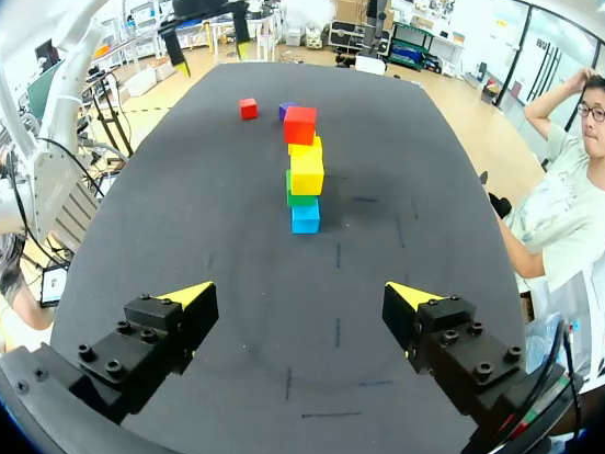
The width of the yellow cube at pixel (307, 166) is 1.2 in.
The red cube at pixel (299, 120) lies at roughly 8.5 in from the camera.
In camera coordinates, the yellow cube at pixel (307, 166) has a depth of 8.6 in.
